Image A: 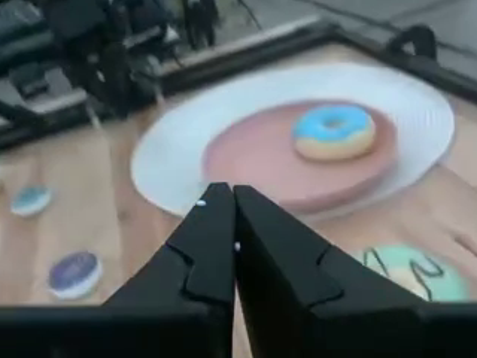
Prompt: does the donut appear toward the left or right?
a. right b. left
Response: a

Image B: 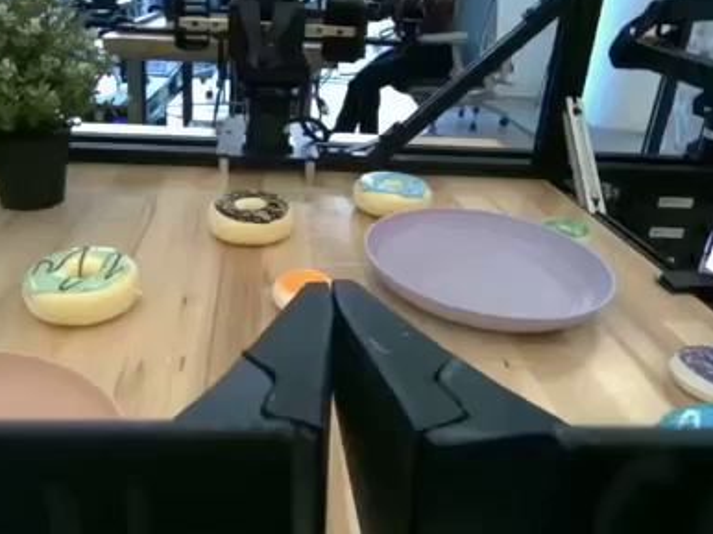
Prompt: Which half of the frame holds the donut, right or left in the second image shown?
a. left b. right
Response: a

